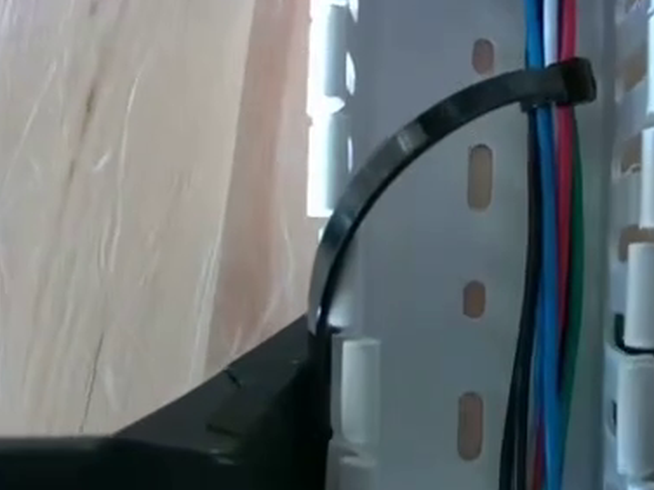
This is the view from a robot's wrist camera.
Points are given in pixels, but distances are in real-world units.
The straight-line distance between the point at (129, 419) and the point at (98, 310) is 2.7 centimetres.
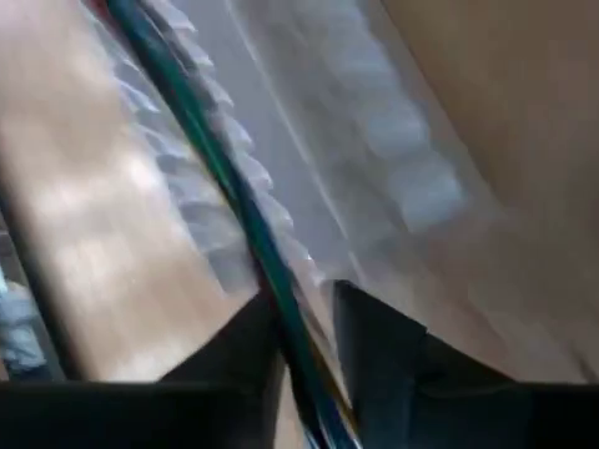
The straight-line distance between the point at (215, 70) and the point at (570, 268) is 10.9 centimetres.
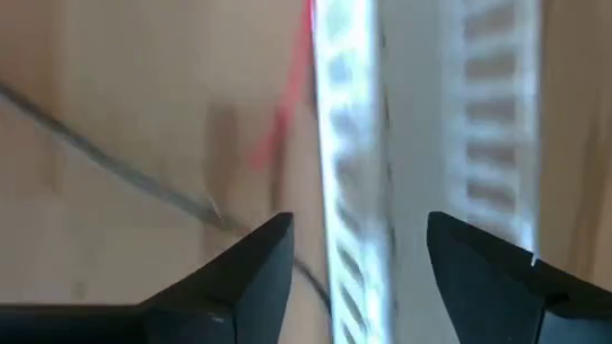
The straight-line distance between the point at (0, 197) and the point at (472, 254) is 13.5 centimetres.
